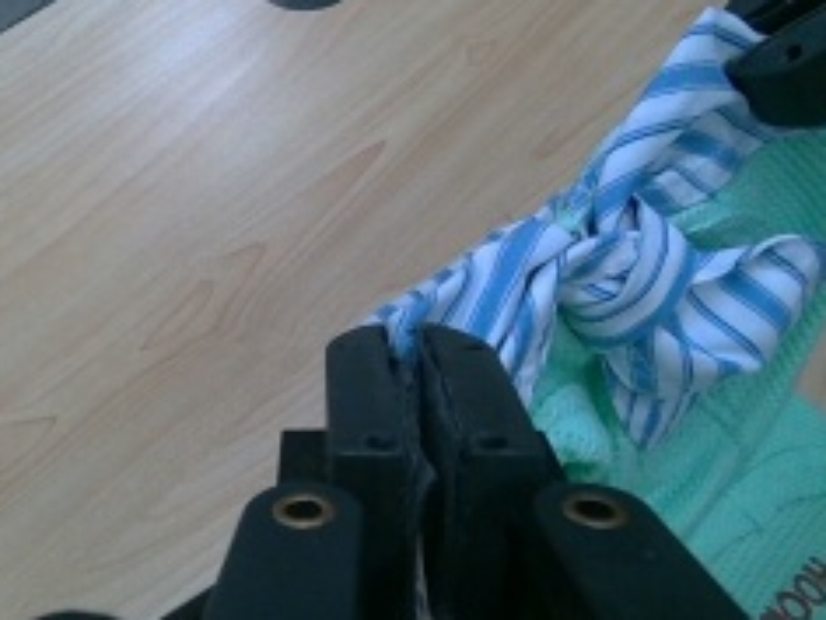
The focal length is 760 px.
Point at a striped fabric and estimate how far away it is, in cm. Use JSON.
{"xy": [684, 313], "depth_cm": 12.5}
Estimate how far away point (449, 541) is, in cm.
7.9
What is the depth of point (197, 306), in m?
0.278
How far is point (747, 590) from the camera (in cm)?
19.7
